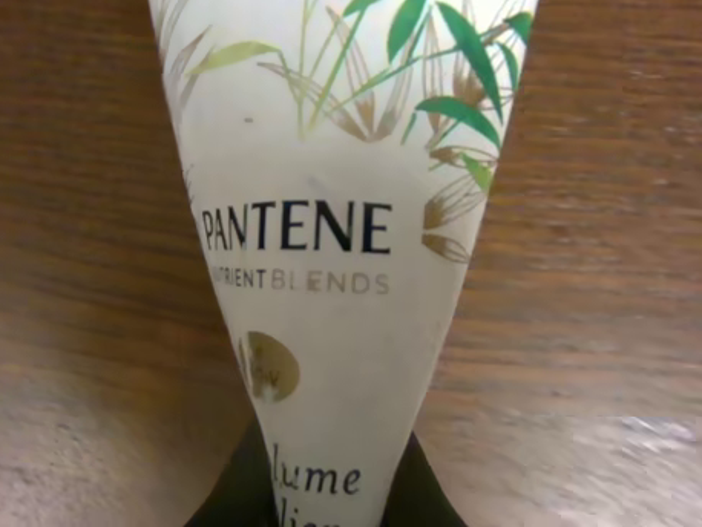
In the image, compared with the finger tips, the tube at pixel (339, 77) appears higher.
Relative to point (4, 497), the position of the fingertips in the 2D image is higher.
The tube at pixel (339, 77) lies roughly 6.4 cm from the fingertips.
